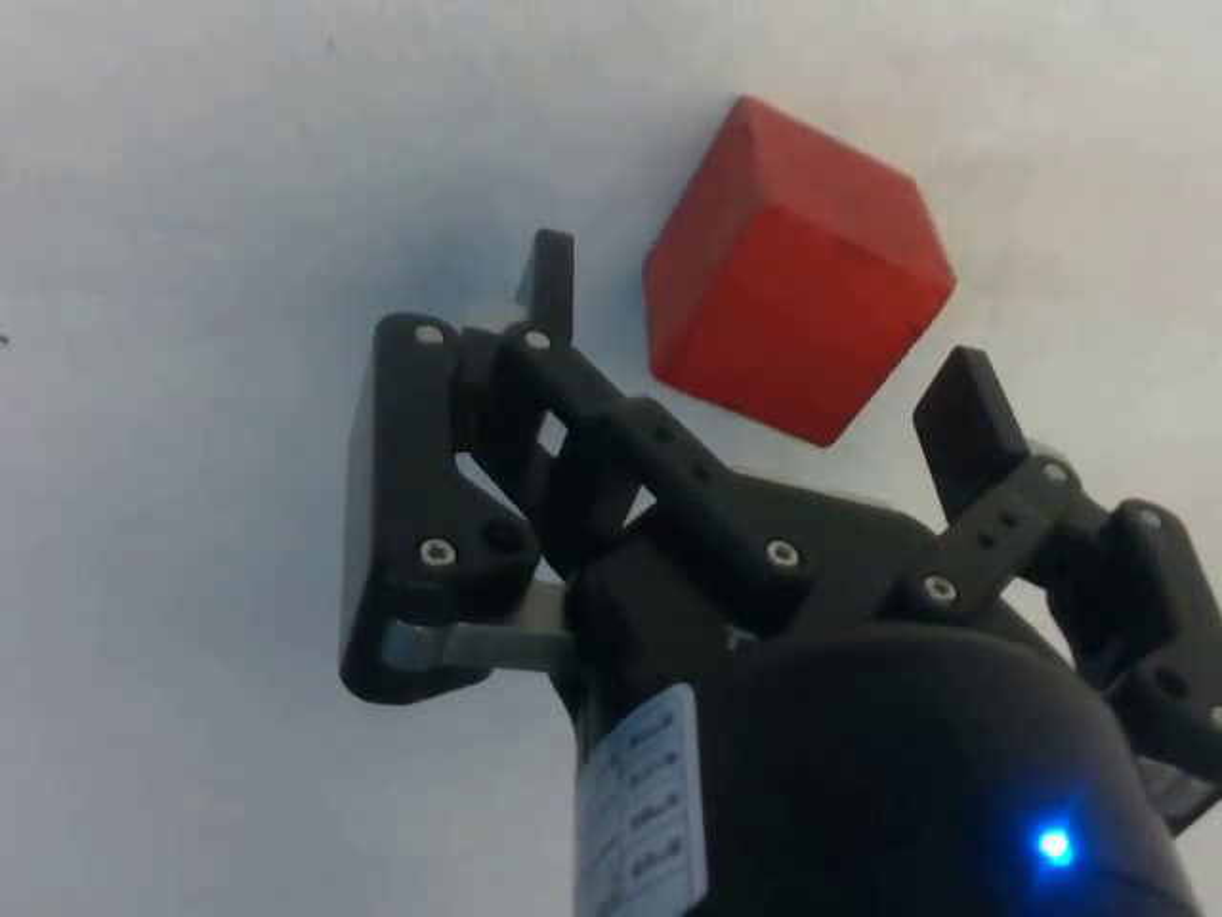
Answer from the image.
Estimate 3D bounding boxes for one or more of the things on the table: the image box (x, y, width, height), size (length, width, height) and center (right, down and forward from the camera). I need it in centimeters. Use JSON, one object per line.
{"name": "red cube", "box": [643, 99, 312, 346], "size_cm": [4.9, 4.8, 5.2], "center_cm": [3.9, -4.5, 26.6]}

